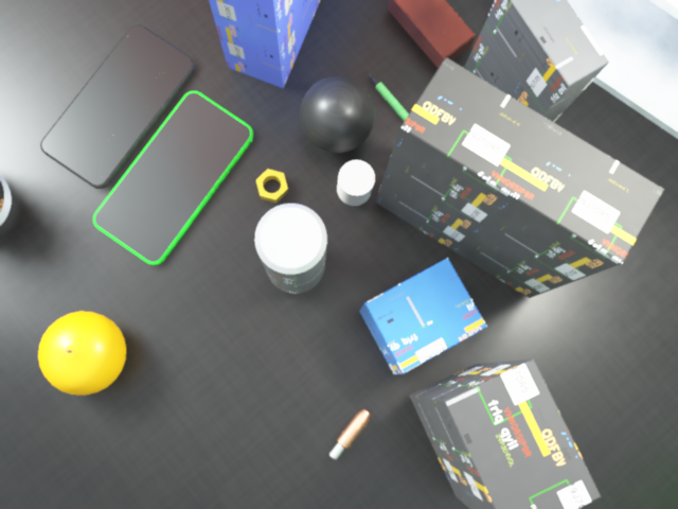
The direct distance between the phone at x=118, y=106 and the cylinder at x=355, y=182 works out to 0.23 m.
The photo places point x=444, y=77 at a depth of 0.49 m.
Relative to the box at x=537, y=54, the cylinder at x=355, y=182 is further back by 0.10 m.
